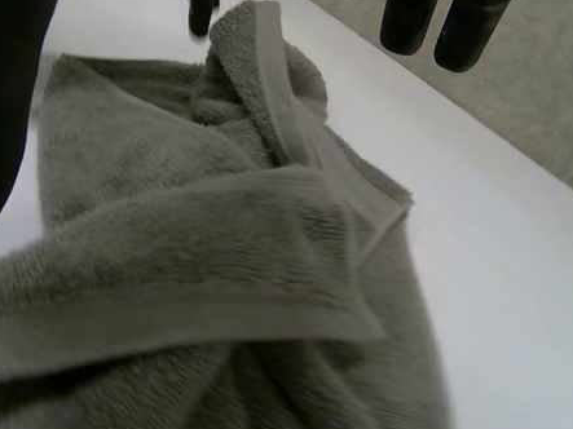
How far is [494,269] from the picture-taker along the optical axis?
424mm

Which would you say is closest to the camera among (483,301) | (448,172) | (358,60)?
(483,301)

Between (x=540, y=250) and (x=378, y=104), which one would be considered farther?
(x=378, y=104)

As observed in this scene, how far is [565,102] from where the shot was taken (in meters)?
0.633

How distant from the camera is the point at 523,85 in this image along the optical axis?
2.176 feet

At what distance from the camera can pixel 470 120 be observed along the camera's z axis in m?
0.693

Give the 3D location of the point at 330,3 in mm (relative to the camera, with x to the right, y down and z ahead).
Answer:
(76, -363, 855)

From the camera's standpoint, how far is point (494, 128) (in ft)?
2.281

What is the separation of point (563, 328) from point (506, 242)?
9.2cm

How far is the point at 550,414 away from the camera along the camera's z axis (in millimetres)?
326

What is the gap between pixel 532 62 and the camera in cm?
65.1

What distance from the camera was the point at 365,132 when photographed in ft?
1.736

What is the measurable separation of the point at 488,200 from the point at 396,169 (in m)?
0.105

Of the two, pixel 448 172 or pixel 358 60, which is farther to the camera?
pixel 358 60

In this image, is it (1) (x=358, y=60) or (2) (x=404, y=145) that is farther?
(1) (x=358, y=60)

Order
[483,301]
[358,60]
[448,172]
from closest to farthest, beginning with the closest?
[483,301], [448,172], [358,60]

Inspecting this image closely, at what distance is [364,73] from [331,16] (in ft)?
0.734

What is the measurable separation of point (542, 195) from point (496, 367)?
1.031 ft

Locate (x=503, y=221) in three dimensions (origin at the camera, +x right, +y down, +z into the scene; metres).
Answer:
(0.205, 0.006, 0.496)

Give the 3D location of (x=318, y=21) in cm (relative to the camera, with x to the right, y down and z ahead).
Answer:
(5.1, -30.8, 79.5)

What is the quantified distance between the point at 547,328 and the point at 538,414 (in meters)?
0.087

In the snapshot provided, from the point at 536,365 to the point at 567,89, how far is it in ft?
1.356

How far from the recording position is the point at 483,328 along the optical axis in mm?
361
